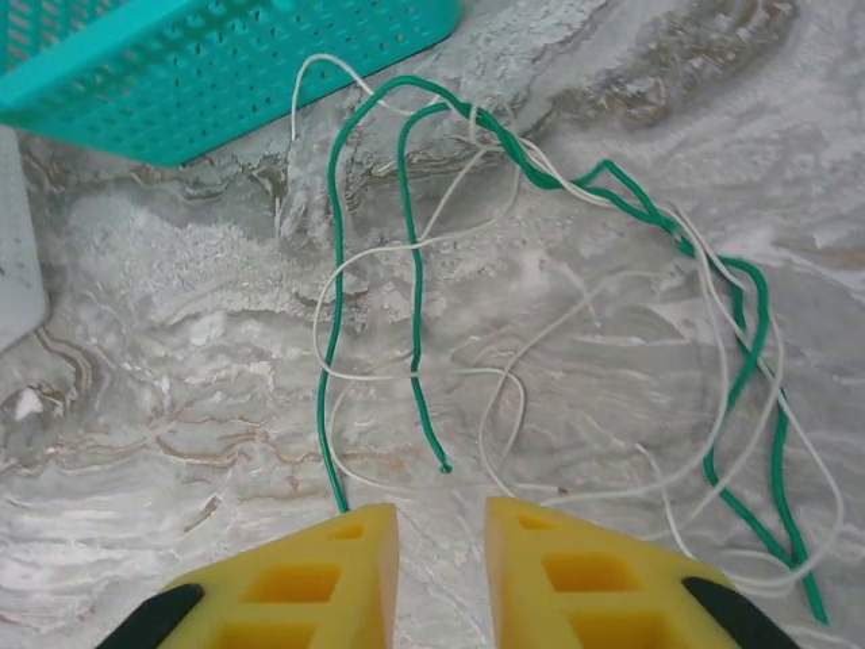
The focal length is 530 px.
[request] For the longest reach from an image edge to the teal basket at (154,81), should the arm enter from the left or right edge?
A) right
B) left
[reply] A
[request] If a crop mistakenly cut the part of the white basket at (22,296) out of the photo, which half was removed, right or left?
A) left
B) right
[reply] A
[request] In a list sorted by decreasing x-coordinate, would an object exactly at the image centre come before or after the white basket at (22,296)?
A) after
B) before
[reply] B
